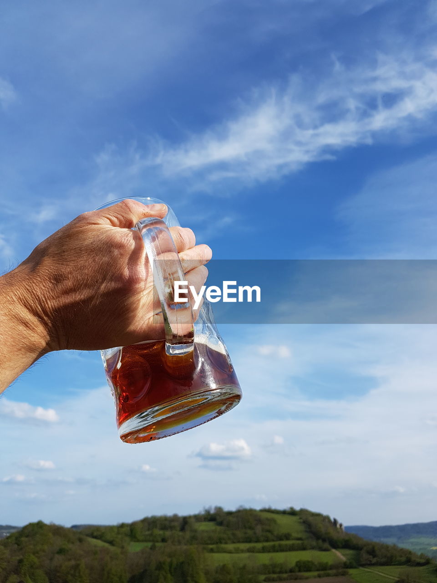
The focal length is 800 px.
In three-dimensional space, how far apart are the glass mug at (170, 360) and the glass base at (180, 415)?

63 mm

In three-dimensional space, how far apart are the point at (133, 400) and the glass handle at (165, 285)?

102 mm

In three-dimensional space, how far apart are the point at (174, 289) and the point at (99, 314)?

60 mm

